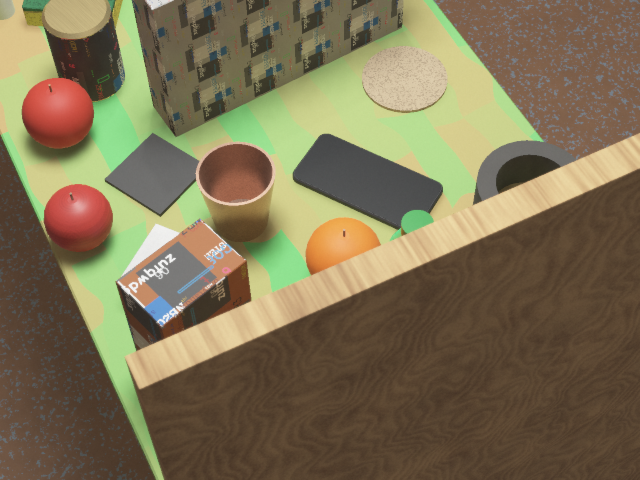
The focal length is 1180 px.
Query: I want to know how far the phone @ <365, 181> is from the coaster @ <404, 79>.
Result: 0.15 m
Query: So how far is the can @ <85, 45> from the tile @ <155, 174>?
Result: 0.16 m
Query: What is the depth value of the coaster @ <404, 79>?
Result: 1.34 m
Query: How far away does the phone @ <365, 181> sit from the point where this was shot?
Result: 1.25 m
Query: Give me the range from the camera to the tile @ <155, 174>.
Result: 1.27 m
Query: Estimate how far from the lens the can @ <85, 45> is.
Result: 1.25 m
